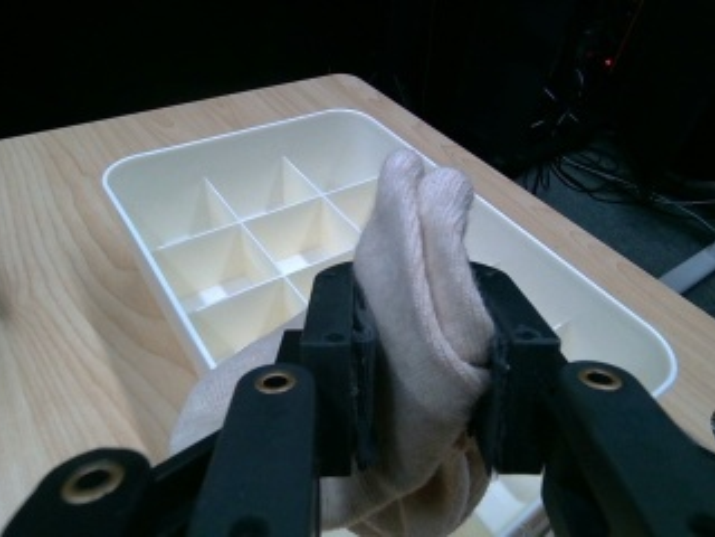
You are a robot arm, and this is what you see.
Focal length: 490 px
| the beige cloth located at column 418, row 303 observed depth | 8 centimeters |
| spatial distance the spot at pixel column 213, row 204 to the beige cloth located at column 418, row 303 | 30 centimeters |
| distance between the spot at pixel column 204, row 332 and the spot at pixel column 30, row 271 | 15 centimeters |
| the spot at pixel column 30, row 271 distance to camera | 33 centimeters |
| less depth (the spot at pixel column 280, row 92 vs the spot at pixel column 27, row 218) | The spot at pixel column 27, row 218 |
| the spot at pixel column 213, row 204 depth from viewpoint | 35 centimeters |
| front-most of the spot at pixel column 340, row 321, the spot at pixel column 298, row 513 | The spot at pixel column 298, row 513 |
